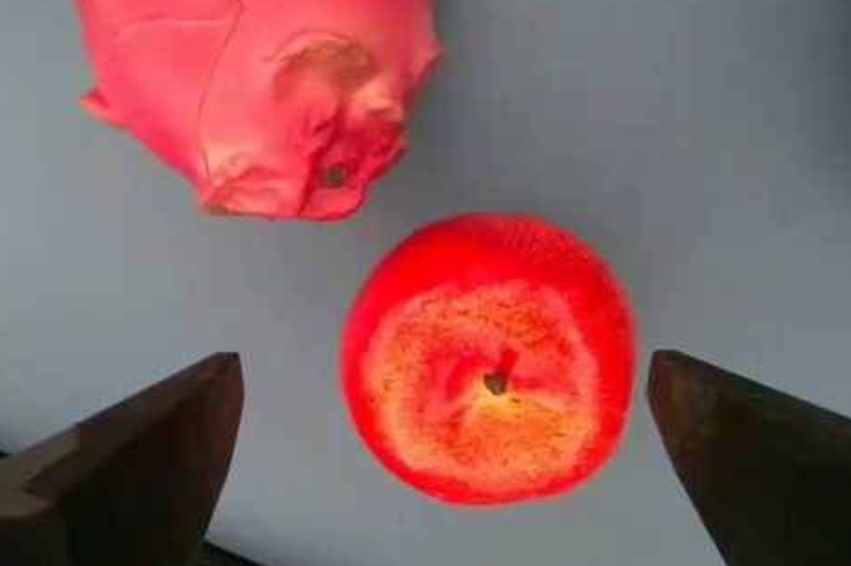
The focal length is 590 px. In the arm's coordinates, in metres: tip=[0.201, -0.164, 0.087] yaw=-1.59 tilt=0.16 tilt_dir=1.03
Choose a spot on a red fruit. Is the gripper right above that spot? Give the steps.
Red fruit: at (487, 347)
Spot straight below the gripper: (450, 332)
Offset right in the picture: about 0.008 m
Offset up in the picture: about -0.003 m
Picture right, in the arm's axes = (cos(yaw), sin(yaw)) = (cos(-1.59), sin(-1.59)) = (-0.019, -1.000)
Picture up, in the arm's axes = (-sin(yaw), cos(yaw)) = (1.000, -0.019)
Move = offset right * picture right + offset up * picture up = 0.008 * (-0.019, -1.000) + (-0.003) * (1.000, -0.019) = (-0.003, -0.008) m
Target = tip + move = (0.201, -0.164) + (-0.003, -0.008) = (0.198, -0.172) m
Length of the move = sqrt((-0.003)^2 + (-0.008)^2) = 0.009 m
Lined up (within 0.02 m)? 0.009 < 0.02, so yes
